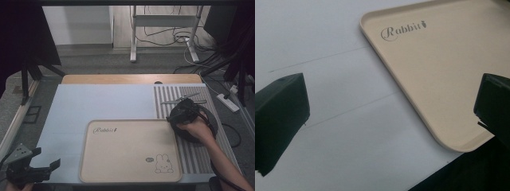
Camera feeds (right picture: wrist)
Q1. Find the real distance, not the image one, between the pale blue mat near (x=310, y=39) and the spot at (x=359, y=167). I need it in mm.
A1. 197 millimeters.

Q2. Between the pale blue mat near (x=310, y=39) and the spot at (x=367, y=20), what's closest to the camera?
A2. The pale blue mat near (x=310, y=39).

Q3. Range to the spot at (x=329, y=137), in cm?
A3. 19.1 centimeters.

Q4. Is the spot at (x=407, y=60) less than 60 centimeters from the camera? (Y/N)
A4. Y.

